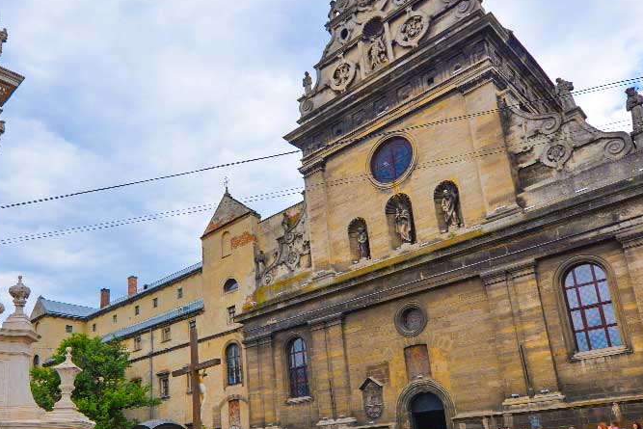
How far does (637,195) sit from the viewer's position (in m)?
20.0

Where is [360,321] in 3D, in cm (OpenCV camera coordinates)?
(158, 455, 2592)

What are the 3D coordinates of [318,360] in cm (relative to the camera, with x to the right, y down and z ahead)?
(-17, 640, 2661)

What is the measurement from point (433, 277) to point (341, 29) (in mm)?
14591

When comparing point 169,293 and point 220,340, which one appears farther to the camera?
point 169,293

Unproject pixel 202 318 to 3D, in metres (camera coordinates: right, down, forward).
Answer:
(-7.69, 6.73, 38.38)

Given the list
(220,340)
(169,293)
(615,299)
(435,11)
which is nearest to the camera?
(615,299)

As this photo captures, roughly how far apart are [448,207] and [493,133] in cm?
328

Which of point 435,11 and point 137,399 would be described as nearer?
point 435,11

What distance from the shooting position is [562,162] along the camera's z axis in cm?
2233

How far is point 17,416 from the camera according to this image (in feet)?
35.4

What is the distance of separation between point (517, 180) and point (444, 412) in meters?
8.93

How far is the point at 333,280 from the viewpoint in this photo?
2744 centimetres

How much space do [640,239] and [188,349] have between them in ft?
90.3

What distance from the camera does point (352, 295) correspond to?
86.1 ft

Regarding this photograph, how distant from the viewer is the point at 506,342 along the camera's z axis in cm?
2148

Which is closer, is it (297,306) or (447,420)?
(447,420)

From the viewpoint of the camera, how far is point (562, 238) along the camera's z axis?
69.4ft

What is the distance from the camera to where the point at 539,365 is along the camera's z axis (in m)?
20.7

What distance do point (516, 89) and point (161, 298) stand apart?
29633 millimetres

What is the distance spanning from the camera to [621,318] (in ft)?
65.3

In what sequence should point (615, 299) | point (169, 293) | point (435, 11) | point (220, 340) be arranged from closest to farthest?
point (615, 299)
point (435, 11)
point (220, 340)
point (169, 293)

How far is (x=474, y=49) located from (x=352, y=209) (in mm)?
8450
